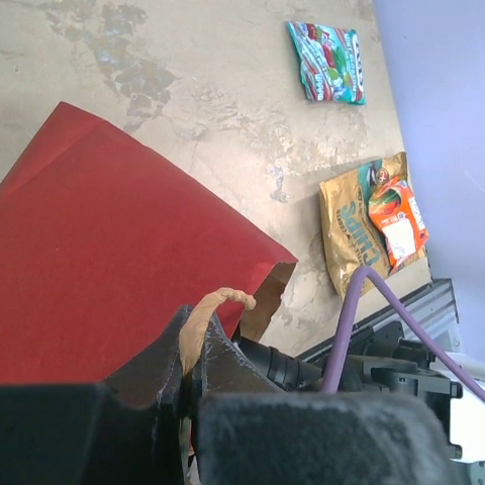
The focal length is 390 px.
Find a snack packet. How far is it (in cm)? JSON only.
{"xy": [328, 51], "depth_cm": 64.1}
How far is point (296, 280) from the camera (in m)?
0.62
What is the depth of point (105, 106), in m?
0.47
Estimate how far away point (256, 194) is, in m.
0.58
